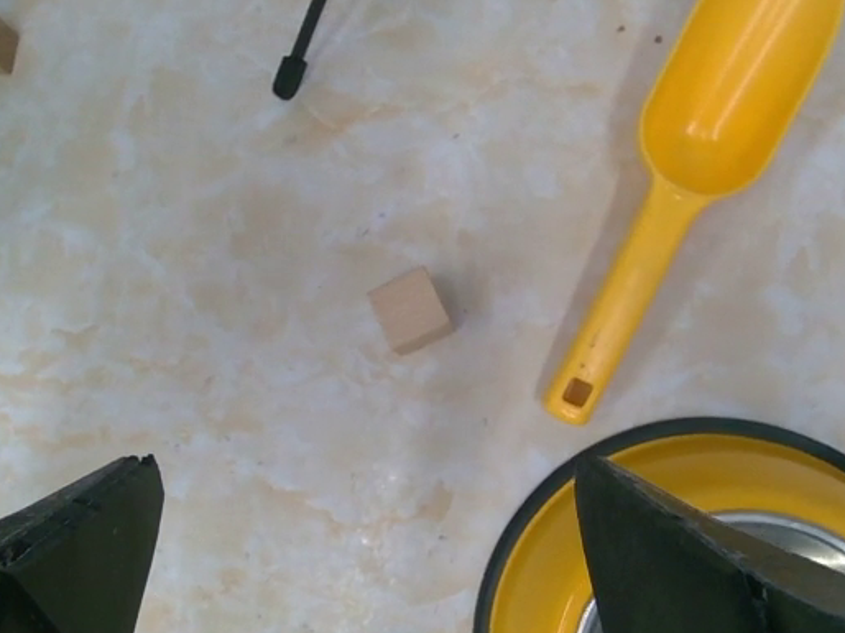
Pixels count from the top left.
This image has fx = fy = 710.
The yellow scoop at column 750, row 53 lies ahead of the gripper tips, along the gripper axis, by 8.4 in.
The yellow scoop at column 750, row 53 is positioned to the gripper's right.
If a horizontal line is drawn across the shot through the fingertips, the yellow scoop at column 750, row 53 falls above it.
